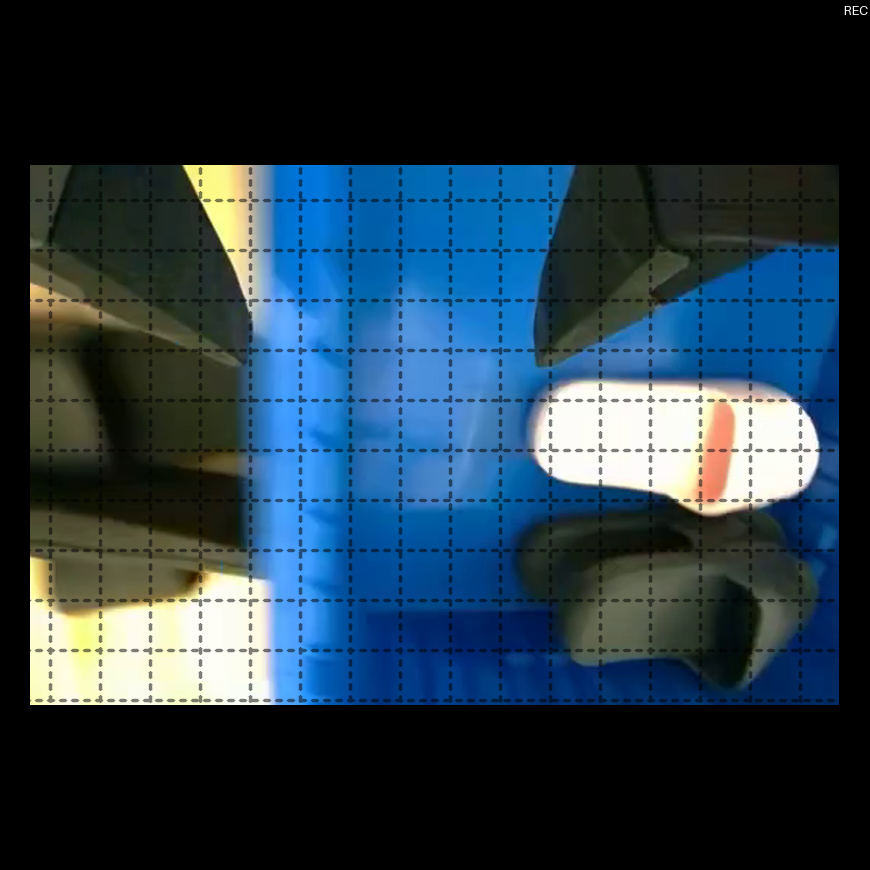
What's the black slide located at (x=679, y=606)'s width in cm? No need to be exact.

12 cm.

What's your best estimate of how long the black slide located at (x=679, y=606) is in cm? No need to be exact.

22 cm.

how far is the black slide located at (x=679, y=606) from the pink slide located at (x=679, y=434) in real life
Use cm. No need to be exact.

12 cm.

